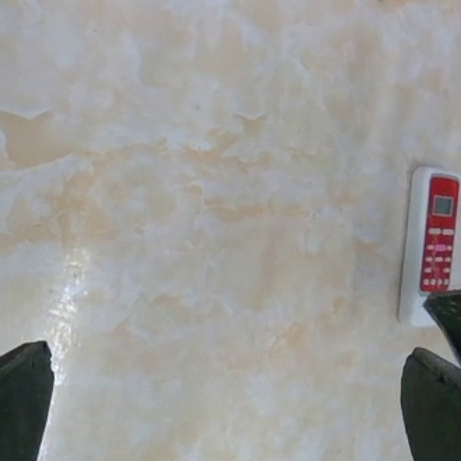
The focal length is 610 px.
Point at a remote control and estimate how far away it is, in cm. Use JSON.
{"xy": [433, 236], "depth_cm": 50.5}
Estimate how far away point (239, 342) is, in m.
0.414
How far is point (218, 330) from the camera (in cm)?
40.3
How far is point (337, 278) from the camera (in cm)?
46.4
